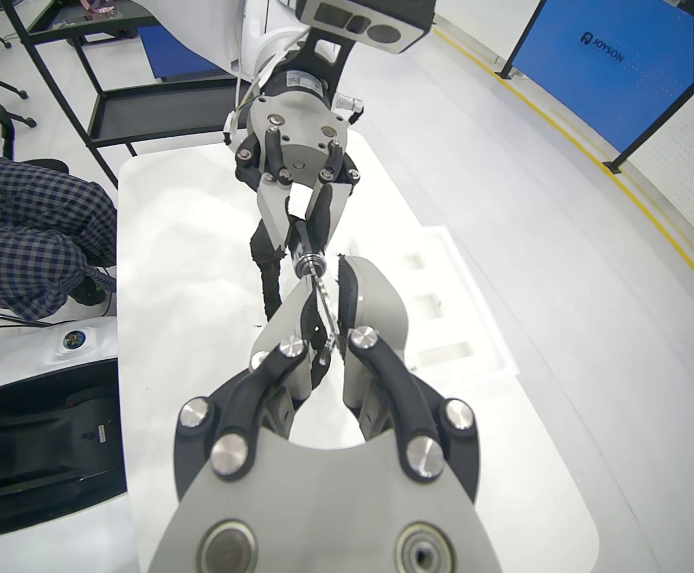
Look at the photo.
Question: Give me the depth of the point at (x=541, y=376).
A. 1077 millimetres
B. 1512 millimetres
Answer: A

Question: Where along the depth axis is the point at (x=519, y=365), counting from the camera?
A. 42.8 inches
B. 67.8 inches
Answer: A

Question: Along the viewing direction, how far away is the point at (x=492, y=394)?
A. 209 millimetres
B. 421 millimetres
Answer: B

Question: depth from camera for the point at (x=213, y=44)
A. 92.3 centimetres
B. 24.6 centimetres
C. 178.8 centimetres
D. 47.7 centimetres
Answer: B

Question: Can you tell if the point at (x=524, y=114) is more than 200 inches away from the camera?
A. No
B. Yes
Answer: A

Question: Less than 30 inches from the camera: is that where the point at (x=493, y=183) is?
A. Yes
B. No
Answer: B

